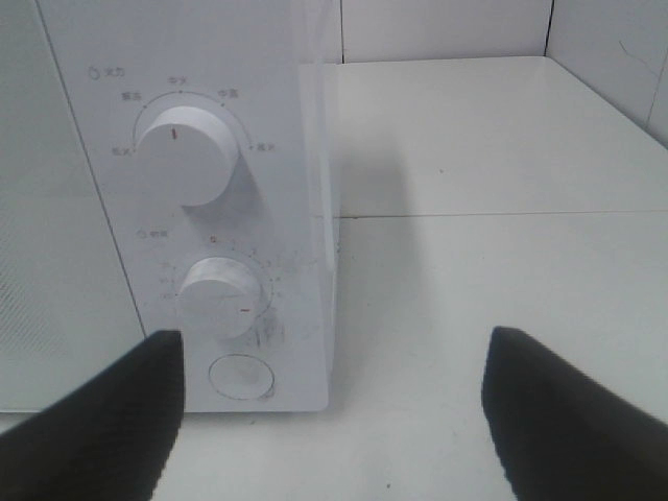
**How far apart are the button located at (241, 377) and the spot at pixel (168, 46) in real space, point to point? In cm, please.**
17.5 centimeters

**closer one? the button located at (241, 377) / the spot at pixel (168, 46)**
the spot at pixel (168, 46)

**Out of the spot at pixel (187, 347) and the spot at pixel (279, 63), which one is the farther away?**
the spot at pixel (187, 347)

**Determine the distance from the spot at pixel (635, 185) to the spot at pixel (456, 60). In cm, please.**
54.8 centimeters

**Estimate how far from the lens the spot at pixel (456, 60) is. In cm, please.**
102.5 centimeters

